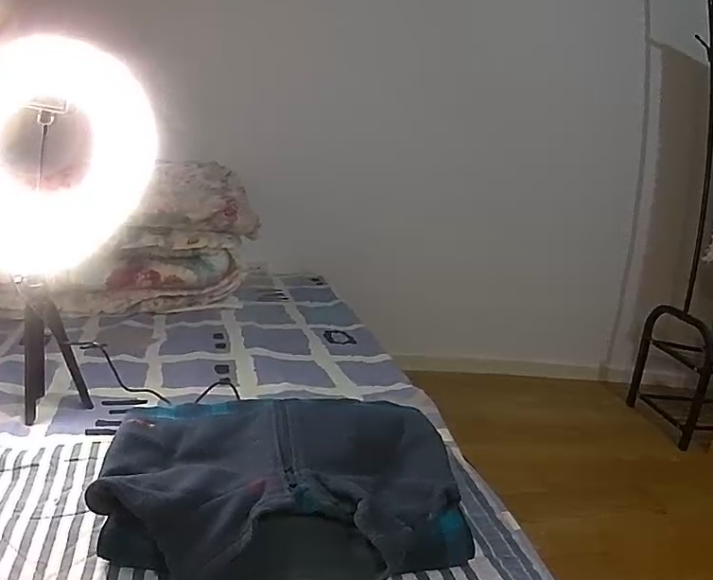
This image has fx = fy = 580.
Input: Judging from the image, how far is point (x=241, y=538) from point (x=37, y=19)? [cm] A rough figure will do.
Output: around 151 centimeters
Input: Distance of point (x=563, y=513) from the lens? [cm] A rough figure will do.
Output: around 111 centimeters
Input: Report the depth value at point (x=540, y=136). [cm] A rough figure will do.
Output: around 176 centimeters
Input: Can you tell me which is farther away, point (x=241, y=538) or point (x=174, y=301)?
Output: point (x=174, y=301)
